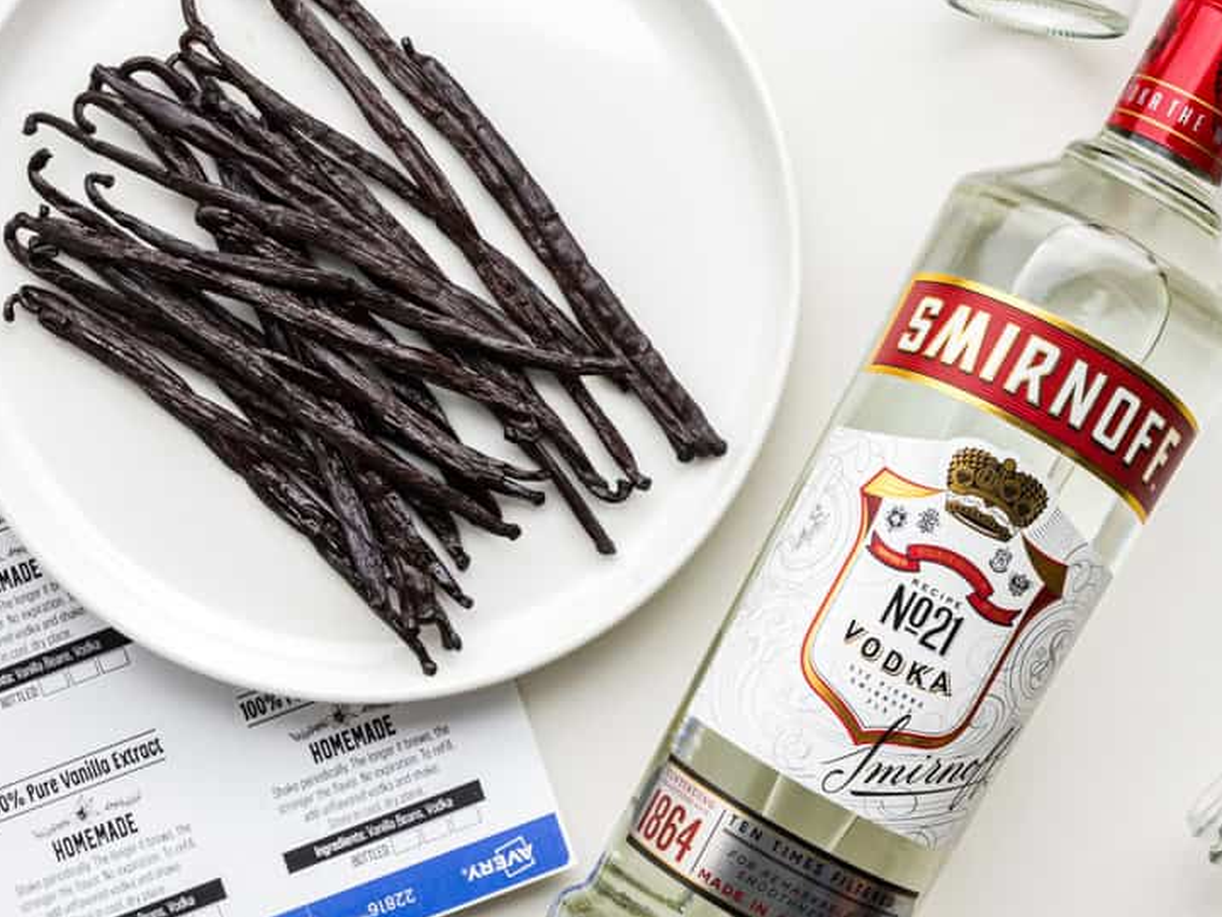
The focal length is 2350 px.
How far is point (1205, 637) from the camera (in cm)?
56.1
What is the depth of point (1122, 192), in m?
0.490
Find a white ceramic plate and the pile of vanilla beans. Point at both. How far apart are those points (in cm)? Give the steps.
White ceramic plate: at (566, 111), depth ≈ 54.6 cm
Pile of vanilla beans: at (336, 296), depth ≈ 53.4 cm
Gap in the image plane ≈ 6.8 cm
Depth gap = 54.6 - 53.4 = 1.2 cm
Total distance = √(gap in the image plane² + depth gap²) = √(6.8² + 1.2²) = 6.9 cm
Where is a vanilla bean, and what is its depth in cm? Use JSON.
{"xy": [504, 189], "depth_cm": 54.0}
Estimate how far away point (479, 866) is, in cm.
55.2
